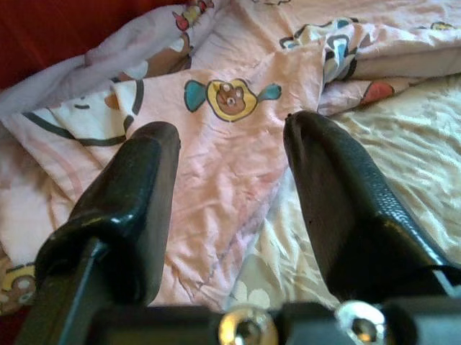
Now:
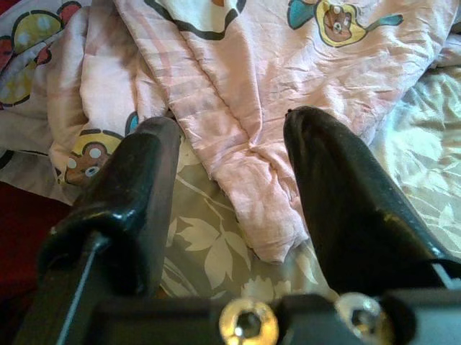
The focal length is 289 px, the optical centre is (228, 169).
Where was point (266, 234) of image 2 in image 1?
hidden
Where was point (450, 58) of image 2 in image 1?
[334, 110]
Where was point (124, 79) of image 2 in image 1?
[39, 205]
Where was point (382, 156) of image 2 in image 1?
[277, 221]
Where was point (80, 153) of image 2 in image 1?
[9, 288]
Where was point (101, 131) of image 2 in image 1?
[24, 265]
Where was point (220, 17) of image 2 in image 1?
[119, 122]
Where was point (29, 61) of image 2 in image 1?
out of view
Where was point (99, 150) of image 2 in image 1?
[27, 281]
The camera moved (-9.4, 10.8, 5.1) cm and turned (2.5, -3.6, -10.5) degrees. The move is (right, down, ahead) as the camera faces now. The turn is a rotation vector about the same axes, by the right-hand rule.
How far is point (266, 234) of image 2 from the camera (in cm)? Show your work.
Match in image 1: hidden, so can't triangulate
Depth ~ 22.8 cm
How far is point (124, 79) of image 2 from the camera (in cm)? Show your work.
Match in image 1: (39, 205)
Lens distortion: small
With the camera's turn undone = (39, 205) rotated by (-2.5, 3.6, 10.5) degrees = (59, 184)
Parallax in y = 184 - 79 = 105 px
Pixels from centre = 184 - 169 = 15 px
Depth = (focal length * move down - pixels from centre * move ahead) / parallax = (289 * 10.8 - 15 * 5.1) / 105 = (3121.2 - 76.5) / 105 = 3044.7 / 105 = 29.0 cm
